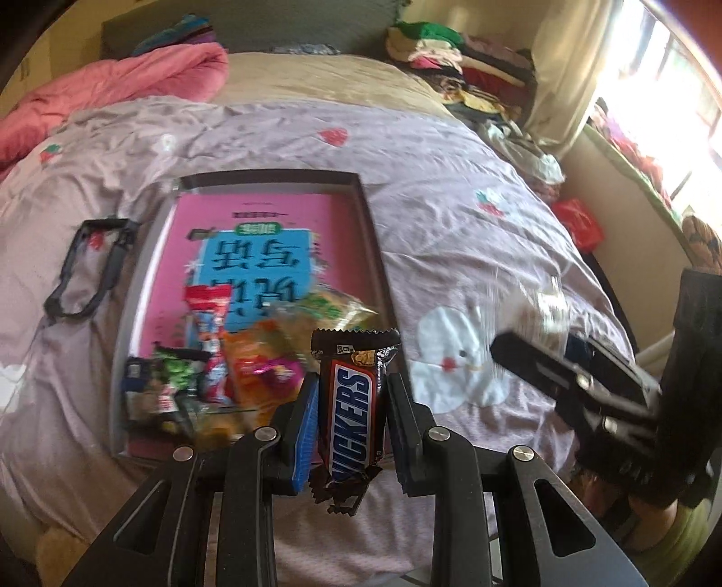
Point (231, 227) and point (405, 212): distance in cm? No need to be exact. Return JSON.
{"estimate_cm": 21}
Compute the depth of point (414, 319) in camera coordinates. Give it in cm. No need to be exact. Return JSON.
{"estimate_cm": 25}
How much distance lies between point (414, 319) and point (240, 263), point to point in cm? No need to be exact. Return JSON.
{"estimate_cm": 17}
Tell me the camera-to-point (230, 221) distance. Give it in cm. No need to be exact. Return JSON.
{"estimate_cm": 27}
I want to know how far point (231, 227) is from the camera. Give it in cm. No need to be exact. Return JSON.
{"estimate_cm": 27}
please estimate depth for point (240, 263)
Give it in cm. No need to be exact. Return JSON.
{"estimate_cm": 25}
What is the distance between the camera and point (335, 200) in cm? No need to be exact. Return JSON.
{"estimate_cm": 31}
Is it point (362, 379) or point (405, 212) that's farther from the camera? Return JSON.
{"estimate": "point (405, 212)"}
